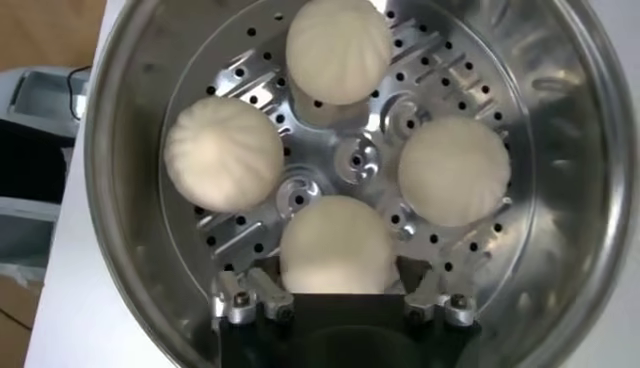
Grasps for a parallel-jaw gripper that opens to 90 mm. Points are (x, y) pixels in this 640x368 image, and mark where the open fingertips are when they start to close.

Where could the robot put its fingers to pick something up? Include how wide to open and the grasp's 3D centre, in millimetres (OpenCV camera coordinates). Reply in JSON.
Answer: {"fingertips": [[427, 112], [468, 233]], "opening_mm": 90, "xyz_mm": [87, -9, 230]}

